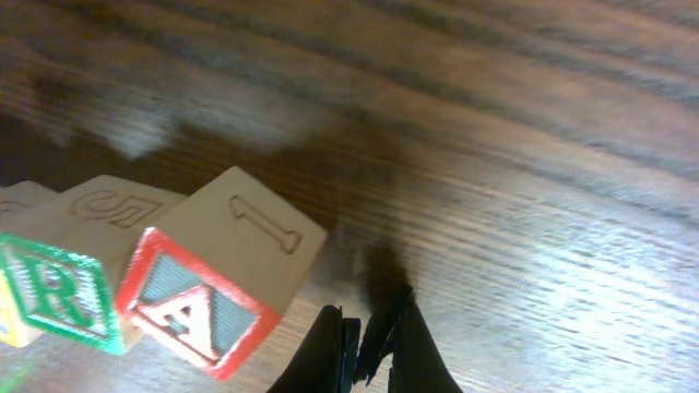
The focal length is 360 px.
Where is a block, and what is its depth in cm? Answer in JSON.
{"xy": [226, 252], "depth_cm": 7.1}
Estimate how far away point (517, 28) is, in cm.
6.4
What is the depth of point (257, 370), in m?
0.12
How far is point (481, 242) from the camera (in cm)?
8.3
